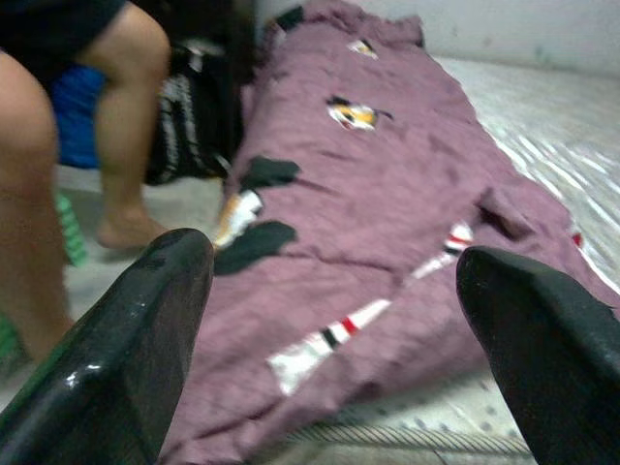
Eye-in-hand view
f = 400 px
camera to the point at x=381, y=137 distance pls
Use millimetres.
647
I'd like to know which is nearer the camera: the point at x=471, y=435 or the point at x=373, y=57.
point at x=471, y=435
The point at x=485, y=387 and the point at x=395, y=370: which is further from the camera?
point at x=485, y=387
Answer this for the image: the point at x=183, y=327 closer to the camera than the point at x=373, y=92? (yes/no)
Yes.
